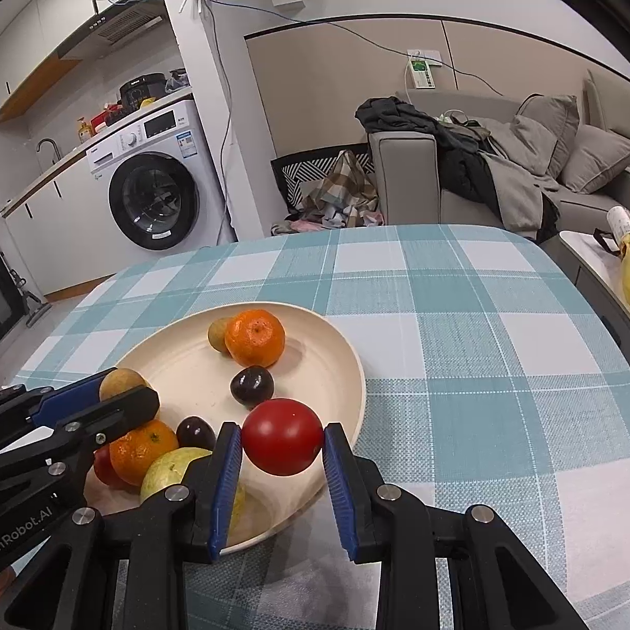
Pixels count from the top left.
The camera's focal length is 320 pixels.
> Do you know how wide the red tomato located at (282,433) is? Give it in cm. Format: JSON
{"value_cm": 3.0}
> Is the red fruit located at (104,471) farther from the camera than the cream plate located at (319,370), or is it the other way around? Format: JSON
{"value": "cream plate"}
